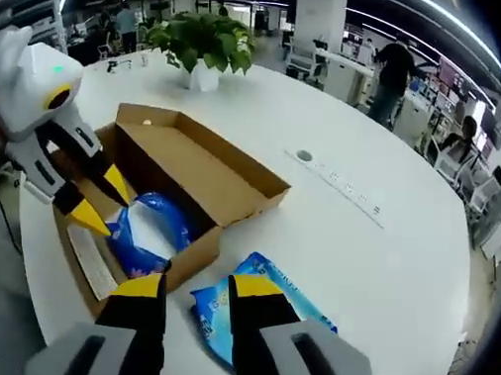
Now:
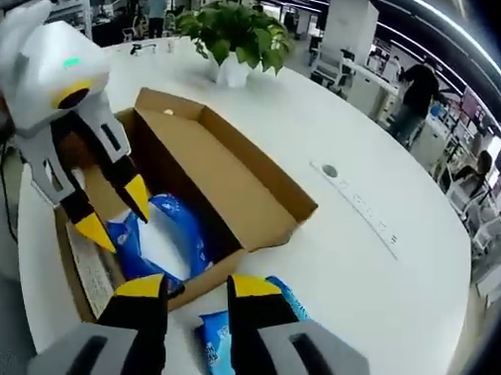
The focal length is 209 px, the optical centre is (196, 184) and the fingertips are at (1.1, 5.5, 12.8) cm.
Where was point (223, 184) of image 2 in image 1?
[199, 177]
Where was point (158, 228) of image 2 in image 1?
[146, 220]
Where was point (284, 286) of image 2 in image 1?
[265, 259]
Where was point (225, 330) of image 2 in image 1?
[215, 304]
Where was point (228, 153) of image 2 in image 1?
[204, 152]
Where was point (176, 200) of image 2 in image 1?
[160, 196]
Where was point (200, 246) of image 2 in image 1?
[185, 233]
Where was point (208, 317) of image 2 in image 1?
[198, 292]
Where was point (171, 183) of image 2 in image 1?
[155, 183]
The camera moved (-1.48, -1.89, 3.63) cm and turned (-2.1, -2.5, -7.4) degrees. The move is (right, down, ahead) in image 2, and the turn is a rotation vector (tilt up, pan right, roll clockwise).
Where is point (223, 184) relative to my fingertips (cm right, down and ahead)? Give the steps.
In image 1: (199, 177)
Lens distortion: small
Corrected for the turn = (199, 177) rotated by (2.1, 2.5, 7.4) degrees = (209, 170)
Disparity in x = 209 - 223 = -14 px
Pixels from centre = 209 - 196 = 13 px
Depth = (focal length × move right - pixels from centre × move ahead) / disparity = (209 × (-1.48) - 13 × 3.63) / (-14) = (-309.32 - 47.19) / (-14) = -356.51 / (-14) = 25.5 cm
Right of the camera = (x - centre x) × depth / focal length = (223 - 196) × 25.5 / 209 = 3.3 cm
Down from the camera = (y - centre y) × depth / focal length = (184 - 184) × 25.5 / 209 = 0.0 cm
Offset = (right, down, depth) - fingertips = (3.3, 0.0, 25.5) - (1.1, 5.5, 12.8) = (2.2, -5.5, 12.7) cm
If I closed now, would that point be between the fingertips? no
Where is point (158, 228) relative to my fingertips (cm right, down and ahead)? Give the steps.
In image 1: (146, 220)
Lens distortion: small
Corrected for the turn = (146, 220) rotated by (2.1, 2.5, 7.4) degrees = (152, 206)
Disparity in y = 206 - 228 = -22 px
Pixels from centre = 206 - 184 = 22 px
Depth = (focal length × move down - pixels from centre × move ahead) / disparity = (209 × (-1.89) - 22 × 3.63) / (-22) = (-395.01 - 79.86) / (-22) = -474.87 / (-22) = 21.6 cm
Right of the camera = (x - centre x) × depth / focal length = (158 - 196) × 21.6 / 209 = -3.9 cm
Down from the camera = (y - centre y) × depth / focal length = (228 - 184) × 21.6 / 209 = 4.5 cm
Offset = (right, down, depth) - fingertips = (-3.9, 4.5, 21.6) - (1.1, 5.5, 12.8) = (-5.0, -1.0, 8.8) cm
If I closed now, would that point be between the fingertips? no
